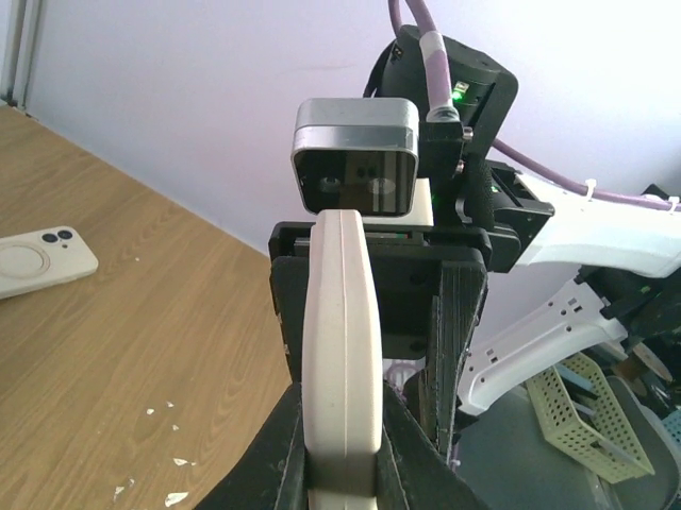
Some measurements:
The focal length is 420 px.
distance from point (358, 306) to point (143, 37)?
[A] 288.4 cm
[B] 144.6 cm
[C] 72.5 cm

[C] 72.5 cm

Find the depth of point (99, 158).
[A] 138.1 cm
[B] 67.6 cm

[B] 67.6 cm

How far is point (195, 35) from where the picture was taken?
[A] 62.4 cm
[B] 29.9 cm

[A] 62.4 cm

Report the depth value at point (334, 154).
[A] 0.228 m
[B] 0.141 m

[B] 0.141 m

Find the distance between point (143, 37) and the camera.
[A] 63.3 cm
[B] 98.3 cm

[A] 63.3 cm

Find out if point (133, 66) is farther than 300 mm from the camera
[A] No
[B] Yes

[B] Yes

